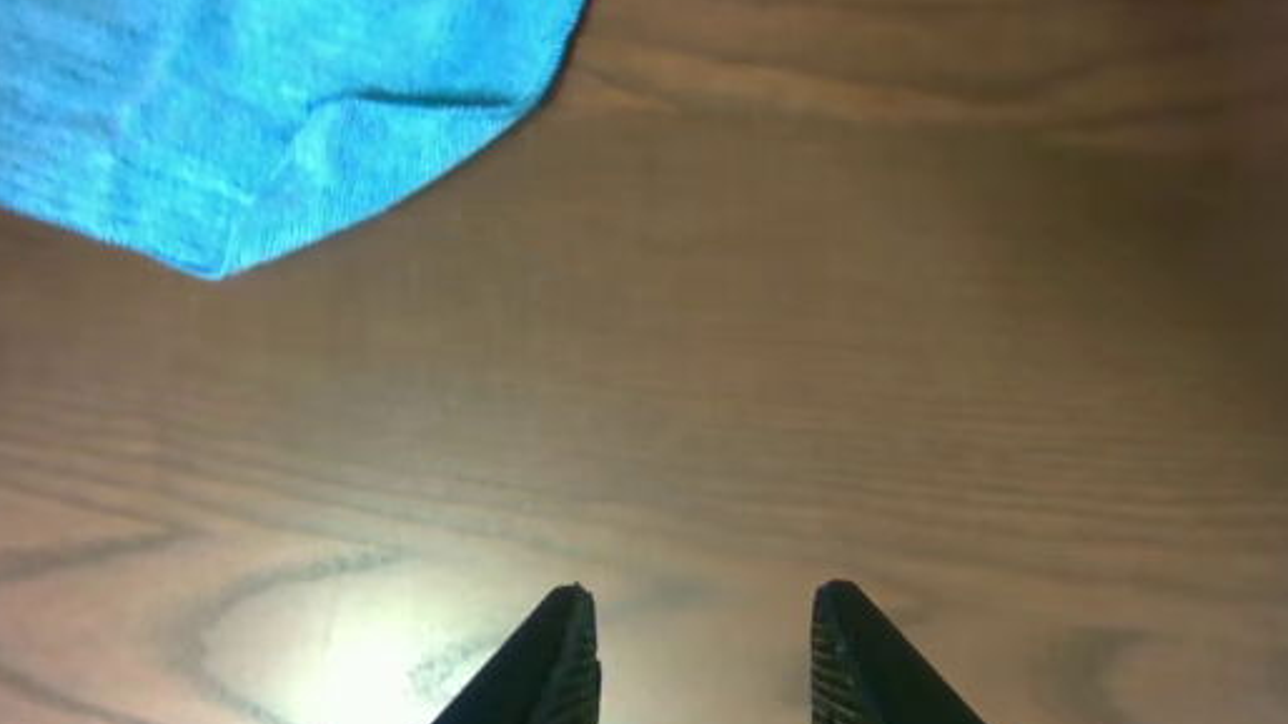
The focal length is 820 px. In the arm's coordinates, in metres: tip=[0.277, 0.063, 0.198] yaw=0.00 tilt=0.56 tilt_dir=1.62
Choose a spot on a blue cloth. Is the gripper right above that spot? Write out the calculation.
Blue cloth: pixel (204, 71)
Spot straight below the gripper: (712, 512)
Offset right in the picture: about -0.201 m
Offset up in the picture: about 0.169 m
Picture right, in the arm's axes = (cos(yaw), sin(yaw)) = (cos(0.00), sin(0.00)) = (1.000, 0.000)
Picture up, in the arm's axes = (-sin(yaw), cos(yaw)) = (0.000, 1.000)
Move = offset right * picture right + offset up * picture up = -0.201 * (1.000, 0.000) + 0.169 * (0.000, 1.000) = (-0.201, 0.169) m
Goal = tip + move = (0.277, 0.063) + (-0.201, 0.169) = (0.076, 0.232) m
Length of the move = sqrt((-0.201)^2 + 0.169^2) = 0.263 m
Lined up (within 0.02 m)? 0.263 >= 0.02, so no
